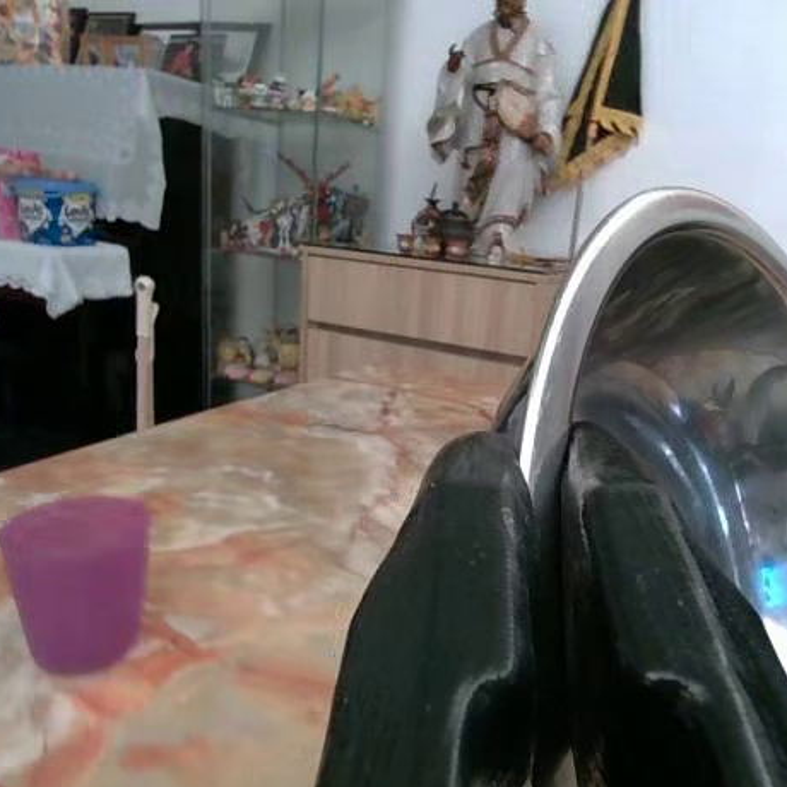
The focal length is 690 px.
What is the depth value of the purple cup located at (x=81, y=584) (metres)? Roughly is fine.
Roughly 0.35 metres from the viewpoint.
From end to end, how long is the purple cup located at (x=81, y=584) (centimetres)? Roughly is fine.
It comes to about 10 centimetres.
